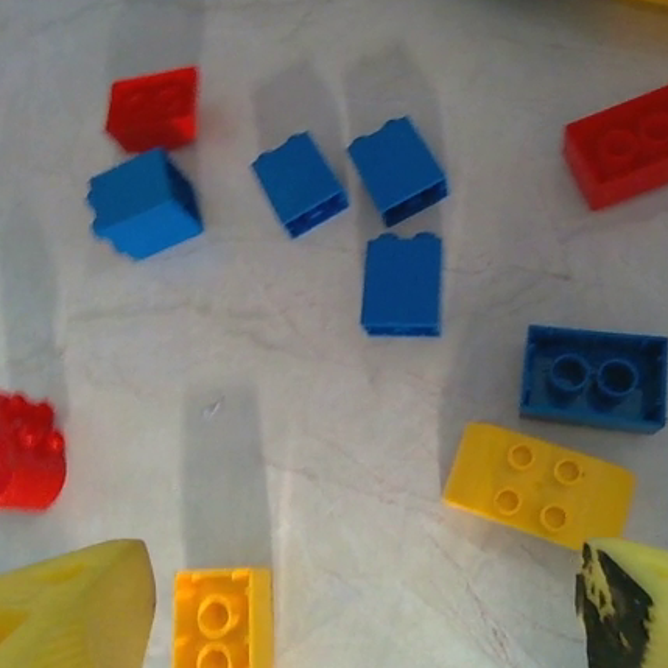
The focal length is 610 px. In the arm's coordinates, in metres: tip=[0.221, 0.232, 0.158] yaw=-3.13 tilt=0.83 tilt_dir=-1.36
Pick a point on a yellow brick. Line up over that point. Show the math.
Yellow brick: pixel (221, 636)
Spot straight below the gripper: (445, 565)
Error right in the picture: about -0.080 m
Error up in the picture: about -0.024 m
Picture right, in the arm's axes = (cos(yaw), sin(yaw)) = (cos(-3.13), sin(-3.13)) = (-1.000, -0.012)
Picture up, in the arm's axes = (-sin(yaw), cos(yaw)) = (0.012, -1.000)
Move = error right * picture right + error up * picture up = -0.080 * (-1.000, -0.012) + (-0.024) * (0.012, -1.000) = (0.080, 0.025) m
Goal = tip + move = (0.221, 0.232) + (0.080, 0.025) = (0.301, 0.257) m
Length of the move = sqrt(0.080^2 + 0.025^2) = 0.084 m
Lined up to begin with (within 0.02 m)? 0.084 >= 0.02, so no
